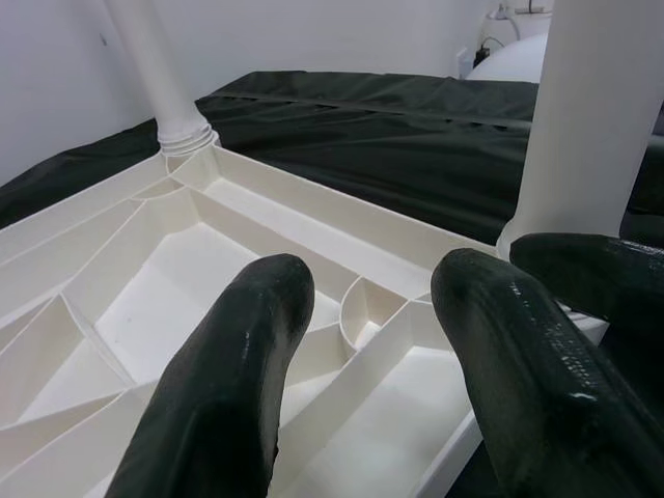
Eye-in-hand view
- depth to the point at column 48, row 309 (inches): 9
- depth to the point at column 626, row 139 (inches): 5
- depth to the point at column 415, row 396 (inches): 7
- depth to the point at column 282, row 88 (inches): 23
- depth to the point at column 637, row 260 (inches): 4
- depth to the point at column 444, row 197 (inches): 12
